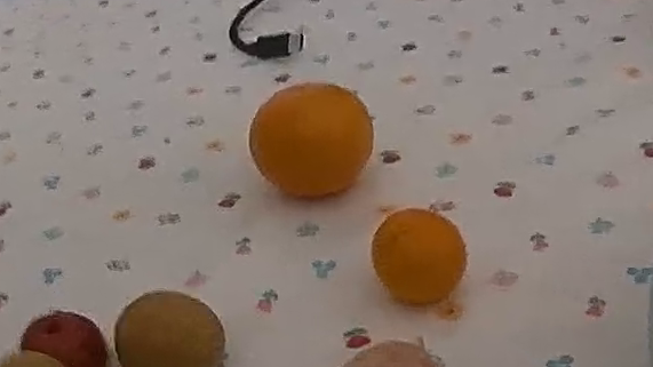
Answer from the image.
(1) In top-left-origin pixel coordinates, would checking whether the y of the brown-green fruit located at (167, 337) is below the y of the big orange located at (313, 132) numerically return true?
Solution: no
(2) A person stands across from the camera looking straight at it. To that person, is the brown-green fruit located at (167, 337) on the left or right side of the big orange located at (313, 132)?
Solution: right
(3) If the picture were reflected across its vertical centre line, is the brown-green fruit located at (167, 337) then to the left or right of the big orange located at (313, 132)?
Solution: right
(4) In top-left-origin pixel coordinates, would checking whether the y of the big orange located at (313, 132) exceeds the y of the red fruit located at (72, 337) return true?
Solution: no
